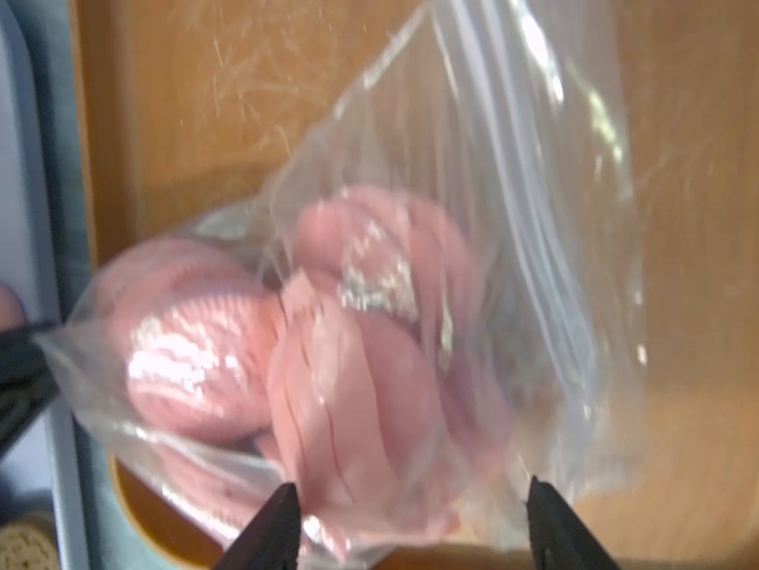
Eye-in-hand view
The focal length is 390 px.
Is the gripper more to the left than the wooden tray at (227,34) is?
no
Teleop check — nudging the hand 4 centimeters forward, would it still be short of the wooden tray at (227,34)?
yes
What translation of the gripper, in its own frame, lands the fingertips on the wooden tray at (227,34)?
left: 6.2 centimeters / up: 9.8 centimeters / forward: 8.3 centimeters
